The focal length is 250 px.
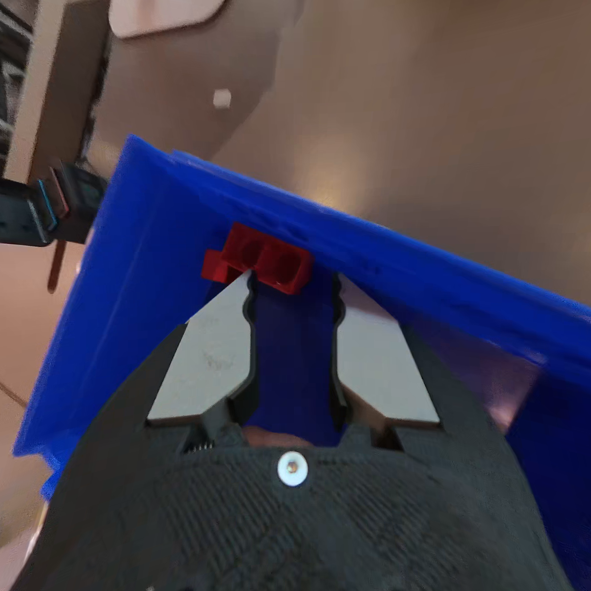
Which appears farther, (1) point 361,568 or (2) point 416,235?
(2) point 416,235

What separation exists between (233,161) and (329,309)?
6.54 inches

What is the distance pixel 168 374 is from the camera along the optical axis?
7.4 centimetres

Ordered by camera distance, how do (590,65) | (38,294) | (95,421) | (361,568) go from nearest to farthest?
(361,568) → (95,421) → (590,65) → (38,294)

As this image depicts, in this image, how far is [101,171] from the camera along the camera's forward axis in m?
0.294

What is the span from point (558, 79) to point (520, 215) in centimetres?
8.6

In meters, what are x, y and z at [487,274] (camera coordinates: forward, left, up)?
(0.077, -0.059, 0.006)

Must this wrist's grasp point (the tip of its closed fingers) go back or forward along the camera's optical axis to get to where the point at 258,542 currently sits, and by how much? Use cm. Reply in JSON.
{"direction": "back", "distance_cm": 11.1}

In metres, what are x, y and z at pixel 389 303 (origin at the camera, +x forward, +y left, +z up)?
(0.179, -0.068, -0.006)

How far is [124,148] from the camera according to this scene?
13.4 cm

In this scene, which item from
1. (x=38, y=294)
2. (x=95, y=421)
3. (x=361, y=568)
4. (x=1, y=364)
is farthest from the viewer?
(x=1, y=364)

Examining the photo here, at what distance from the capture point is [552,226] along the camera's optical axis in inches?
6.01

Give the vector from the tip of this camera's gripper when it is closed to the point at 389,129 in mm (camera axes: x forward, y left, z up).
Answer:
(35, -71, 110)

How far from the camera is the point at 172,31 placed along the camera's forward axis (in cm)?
26.4

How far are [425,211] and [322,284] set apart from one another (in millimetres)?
90

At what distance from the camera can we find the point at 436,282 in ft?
0.340

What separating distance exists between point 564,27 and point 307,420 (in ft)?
1.022

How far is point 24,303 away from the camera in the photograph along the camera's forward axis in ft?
1.098

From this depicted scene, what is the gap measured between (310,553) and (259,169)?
9.53 inches

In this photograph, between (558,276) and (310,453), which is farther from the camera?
(558,276)

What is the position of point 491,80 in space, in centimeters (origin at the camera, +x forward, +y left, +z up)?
(16.6, -13.1, 14.4)

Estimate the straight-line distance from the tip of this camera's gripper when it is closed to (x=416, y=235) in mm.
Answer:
95

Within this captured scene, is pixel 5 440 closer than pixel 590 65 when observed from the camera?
No

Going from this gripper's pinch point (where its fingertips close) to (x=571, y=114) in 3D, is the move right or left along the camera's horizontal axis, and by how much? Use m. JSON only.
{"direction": "right", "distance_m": 0.169}

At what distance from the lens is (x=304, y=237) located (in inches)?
5.58

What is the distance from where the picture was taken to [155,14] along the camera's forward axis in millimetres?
268

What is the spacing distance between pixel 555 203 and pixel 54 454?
35.8 cm
